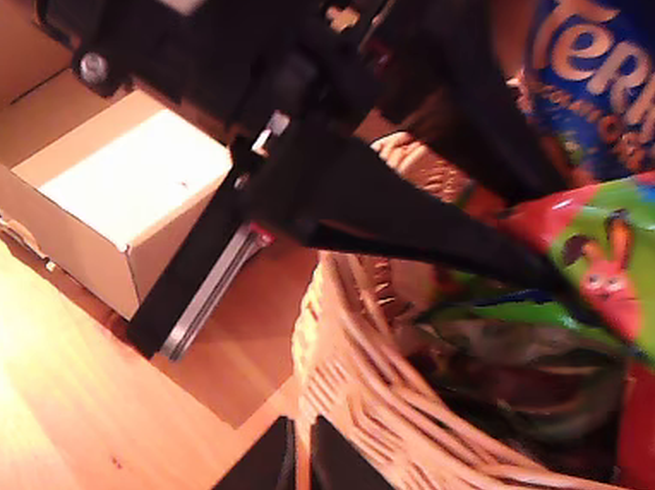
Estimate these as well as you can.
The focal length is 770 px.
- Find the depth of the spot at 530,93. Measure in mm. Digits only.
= 242
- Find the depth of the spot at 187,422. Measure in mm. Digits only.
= 344
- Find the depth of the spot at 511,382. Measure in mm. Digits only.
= 252
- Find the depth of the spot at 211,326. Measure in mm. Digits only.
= 378
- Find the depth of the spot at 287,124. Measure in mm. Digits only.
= 190
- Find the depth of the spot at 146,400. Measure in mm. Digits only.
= 351
